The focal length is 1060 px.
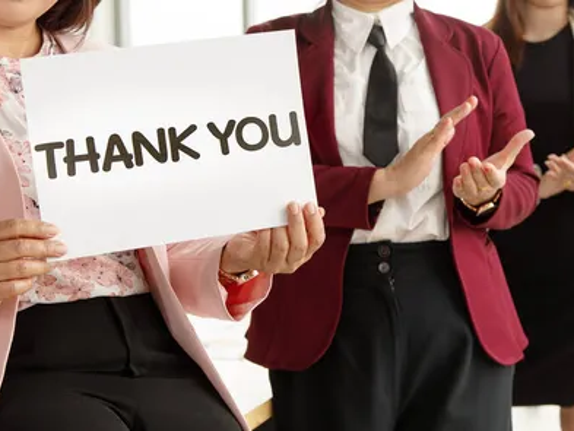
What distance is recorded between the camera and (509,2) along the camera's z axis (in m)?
2.71

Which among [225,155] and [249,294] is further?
[249,294]

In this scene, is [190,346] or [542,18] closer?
[190,346]

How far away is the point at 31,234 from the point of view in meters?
1.12

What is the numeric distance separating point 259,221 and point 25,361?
0.32 metres

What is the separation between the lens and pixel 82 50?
4.79 feet

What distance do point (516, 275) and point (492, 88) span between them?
963 millimetres

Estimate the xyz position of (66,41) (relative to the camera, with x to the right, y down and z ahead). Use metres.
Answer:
(-0.31, -0.24, 1.48)

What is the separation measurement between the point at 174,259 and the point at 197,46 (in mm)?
353

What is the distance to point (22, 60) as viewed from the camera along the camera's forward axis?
117 cm

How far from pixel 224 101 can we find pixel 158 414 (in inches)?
15.0

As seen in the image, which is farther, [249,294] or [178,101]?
[249,294]

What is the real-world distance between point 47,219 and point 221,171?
8.6 inches

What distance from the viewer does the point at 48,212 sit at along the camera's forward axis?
117 cm

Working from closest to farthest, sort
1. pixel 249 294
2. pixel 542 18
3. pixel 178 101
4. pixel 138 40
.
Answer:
pixel 178 101 < pixel 249 294 < pixel 542 18 < pixel 138 40

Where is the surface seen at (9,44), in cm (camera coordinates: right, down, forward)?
(-37, -23, 140)

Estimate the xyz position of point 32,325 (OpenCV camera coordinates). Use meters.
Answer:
(-0.30, 0.13, 1.26)

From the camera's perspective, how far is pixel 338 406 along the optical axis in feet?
6.08

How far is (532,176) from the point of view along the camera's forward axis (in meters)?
1.97

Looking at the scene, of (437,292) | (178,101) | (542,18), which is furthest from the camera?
(542,18)

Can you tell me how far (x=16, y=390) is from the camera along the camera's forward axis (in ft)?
4.00

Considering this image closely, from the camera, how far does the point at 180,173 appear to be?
4.10 feet

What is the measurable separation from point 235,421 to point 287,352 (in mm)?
517
